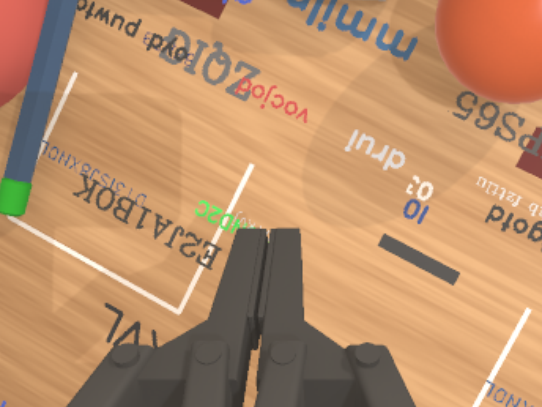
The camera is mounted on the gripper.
- Distance from the pencil at (52, 44) to the ball at (523, 14)? A rough figure will do. Don't use digits.
- six inches
- Tell me the distance from the viewpoint to the pencil at (52, 44). A rough figure will do. Don't use digits.
- eight inches
- farther from camera: the spot at pixel (172, 248) or the ball at (523, 14)?
- the spot at pixel (172, 248)
- Determine whether the spot at pixel (410, 259) or the spot at pixel (73, 174) is closer to the camera.
- the spot at pixel (410, 259)
- What distance separates the spot at pixel (399, 254) from the spot at pixel (172, 248)? A rough figure will do. Don't use digits.
- three inches
- In terms of distance to the camera, which is greater: the spot at pixel (528, 43) or the spot at pixel (415, 147)?
- the spot at pixel (415, 147)
- Camera distance of the spot at pixel (399, 254)? A rough figure will do. Don't use digits.
- seven inches
